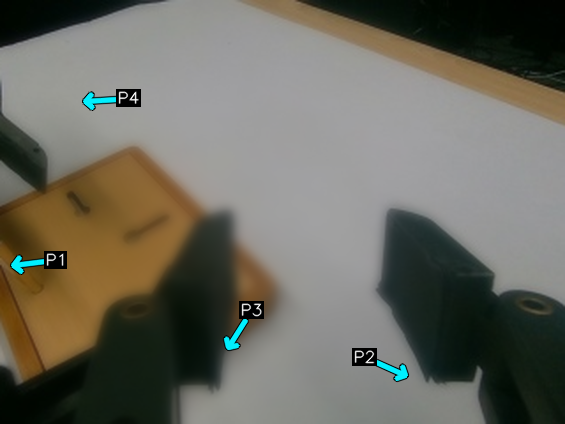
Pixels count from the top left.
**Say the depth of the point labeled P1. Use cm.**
18.6 cm

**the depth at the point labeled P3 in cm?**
20.2 cm

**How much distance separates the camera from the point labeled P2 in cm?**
19.0 cm

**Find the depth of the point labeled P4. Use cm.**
37.6 cm

